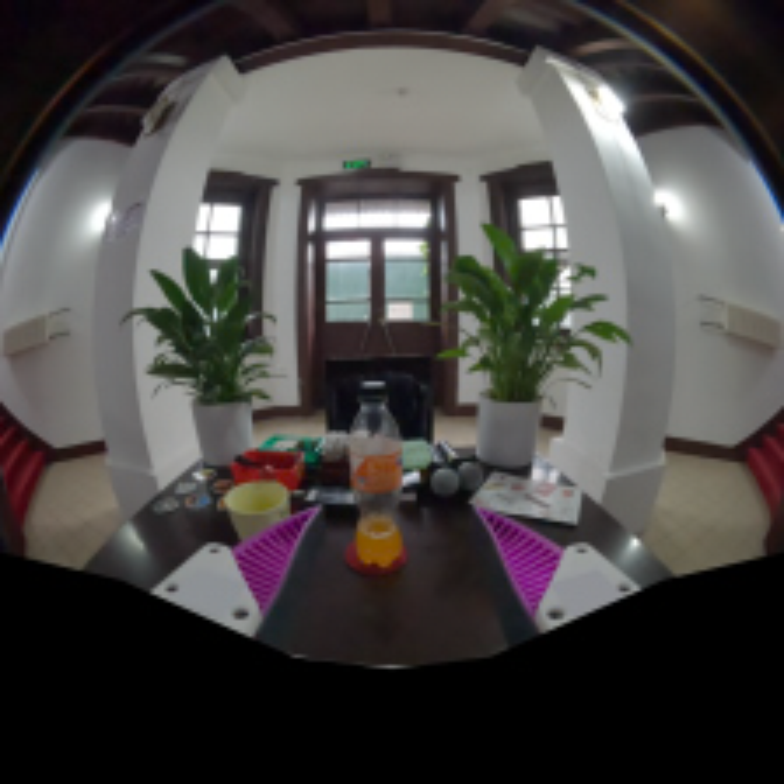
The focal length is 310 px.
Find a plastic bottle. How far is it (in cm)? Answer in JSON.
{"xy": [372, 439], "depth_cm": 32.6}
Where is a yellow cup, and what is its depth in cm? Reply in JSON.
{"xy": [250, 516], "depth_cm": 32.8}
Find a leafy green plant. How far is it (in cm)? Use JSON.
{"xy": [523, 348], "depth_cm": 65.2}
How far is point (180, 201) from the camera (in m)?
1.04
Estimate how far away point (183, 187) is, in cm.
102.4
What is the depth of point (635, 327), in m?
0.92
